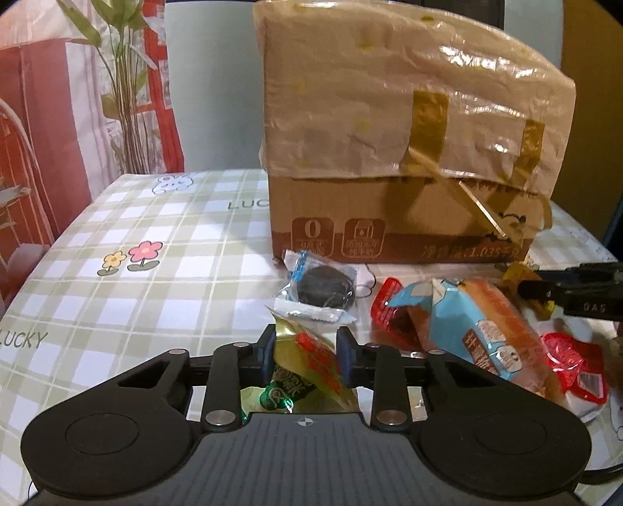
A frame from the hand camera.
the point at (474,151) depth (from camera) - 8in
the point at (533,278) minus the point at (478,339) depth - 4in
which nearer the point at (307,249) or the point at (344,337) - the point at (344,337)
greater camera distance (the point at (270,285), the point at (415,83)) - the point at (270,285)
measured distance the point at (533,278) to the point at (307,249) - 9in
